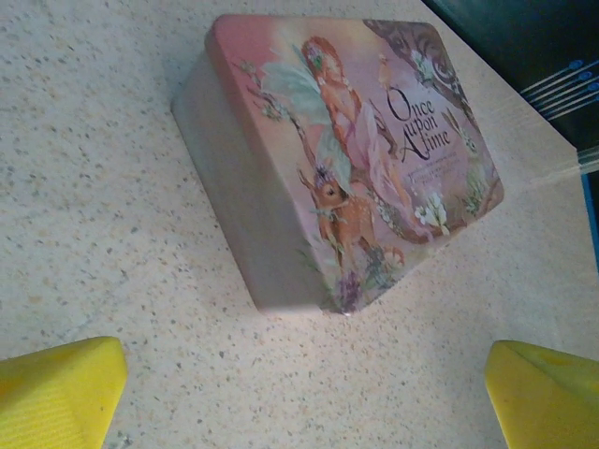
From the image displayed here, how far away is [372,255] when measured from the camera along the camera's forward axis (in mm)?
216

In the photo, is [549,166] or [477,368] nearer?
[477,368]

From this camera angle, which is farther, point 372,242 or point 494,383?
point 372,242

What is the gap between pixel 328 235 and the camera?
0.198 m

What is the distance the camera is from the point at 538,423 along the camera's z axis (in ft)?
0.243

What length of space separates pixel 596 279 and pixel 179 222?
768mm

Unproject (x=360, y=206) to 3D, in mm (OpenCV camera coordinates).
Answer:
(37, -11, 221)

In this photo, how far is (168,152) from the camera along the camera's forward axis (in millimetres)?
249

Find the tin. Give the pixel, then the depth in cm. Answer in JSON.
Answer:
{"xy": [346, 159], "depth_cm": 22.2}

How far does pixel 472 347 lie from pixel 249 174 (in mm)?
331

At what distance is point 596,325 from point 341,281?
65.6 centimetres

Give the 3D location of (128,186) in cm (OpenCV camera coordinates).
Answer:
(-10.8, -2.4, 22.9)

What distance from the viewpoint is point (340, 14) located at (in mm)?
402

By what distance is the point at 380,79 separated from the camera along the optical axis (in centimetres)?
26.5

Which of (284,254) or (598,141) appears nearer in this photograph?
(284,254)

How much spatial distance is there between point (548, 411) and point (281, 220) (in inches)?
5.84

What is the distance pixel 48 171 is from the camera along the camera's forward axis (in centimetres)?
20.5

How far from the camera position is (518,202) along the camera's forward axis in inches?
21.72
